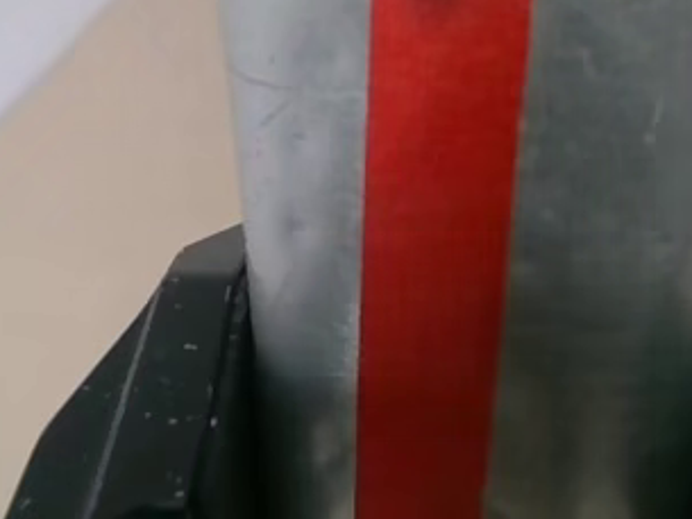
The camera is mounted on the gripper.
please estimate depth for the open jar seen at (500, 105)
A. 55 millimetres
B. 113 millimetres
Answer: A
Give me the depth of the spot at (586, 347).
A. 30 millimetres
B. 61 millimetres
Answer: B
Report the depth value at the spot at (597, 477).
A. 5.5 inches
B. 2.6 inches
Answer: B
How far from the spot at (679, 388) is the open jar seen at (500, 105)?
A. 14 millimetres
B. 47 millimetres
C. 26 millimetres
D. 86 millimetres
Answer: C
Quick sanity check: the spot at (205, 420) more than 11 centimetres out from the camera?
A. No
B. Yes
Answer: A
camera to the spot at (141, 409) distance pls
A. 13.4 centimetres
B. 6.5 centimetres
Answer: B
